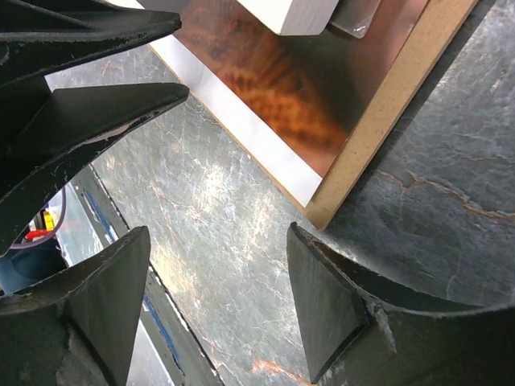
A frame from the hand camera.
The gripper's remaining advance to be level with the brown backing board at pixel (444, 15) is 0.4 inches.
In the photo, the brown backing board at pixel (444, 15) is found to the right of the gripper.
